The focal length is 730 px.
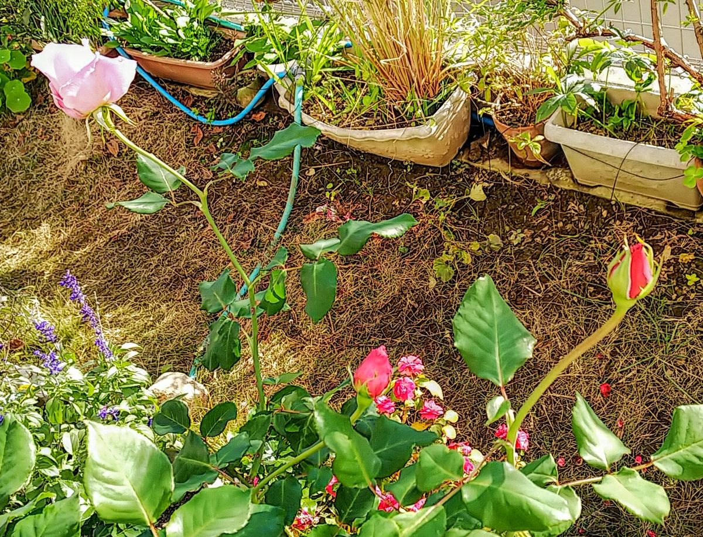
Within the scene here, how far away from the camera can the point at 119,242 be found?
248 centimetres

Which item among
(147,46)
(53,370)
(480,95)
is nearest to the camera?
(53,370)

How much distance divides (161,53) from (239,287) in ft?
3.16

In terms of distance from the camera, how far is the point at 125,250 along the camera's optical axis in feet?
8.05

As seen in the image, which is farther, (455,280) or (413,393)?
(455,280)

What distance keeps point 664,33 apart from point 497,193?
0.93 metres

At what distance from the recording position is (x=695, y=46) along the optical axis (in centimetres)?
268

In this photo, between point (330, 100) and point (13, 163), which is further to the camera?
point (13, 163)

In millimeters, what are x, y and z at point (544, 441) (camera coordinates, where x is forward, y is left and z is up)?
(1718, -454, -407)

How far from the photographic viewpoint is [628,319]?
181 cm

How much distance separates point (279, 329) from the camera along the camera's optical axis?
2119 mm

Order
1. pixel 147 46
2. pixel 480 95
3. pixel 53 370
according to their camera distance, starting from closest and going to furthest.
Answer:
pixel 53 370
pixel 480 95
pixel 147 46

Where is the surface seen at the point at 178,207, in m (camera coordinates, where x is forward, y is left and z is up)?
(2.52, 0.60, 0.21)

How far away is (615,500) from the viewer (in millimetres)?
579

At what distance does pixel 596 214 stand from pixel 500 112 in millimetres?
383

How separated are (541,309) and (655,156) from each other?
1.54 feet

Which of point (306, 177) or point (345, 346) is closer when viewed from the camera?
point (345, 346)

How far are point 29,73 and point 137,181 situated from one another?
776 millimetres

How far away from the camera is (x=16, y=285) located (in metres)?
2.42

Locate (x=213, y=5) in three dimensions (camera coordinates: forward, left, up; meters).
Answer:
(2.50, 0.47, 0.90)

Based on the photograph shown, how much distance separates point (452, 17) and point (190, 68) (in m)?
1.01

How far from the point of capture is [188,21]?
2570 millimetres

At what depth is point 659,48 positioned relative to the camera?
1587mm
